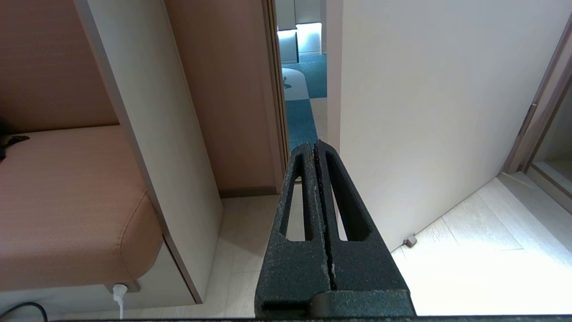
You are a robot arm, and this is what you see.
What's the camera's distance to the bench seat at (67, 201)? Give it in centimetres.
Approx. 68.5 cm
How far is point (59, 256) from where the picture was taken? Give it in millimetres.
Approx. 588 mm
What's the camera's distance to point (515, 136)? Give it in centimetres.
Approx. 110.3 cm
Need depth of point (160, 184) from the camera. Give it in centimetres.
Approx. 70.9 cm
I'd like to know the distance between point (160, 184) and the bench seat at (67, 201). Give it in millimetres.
Approx. 215 mm
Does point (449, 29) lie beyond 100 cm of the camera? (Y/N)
N
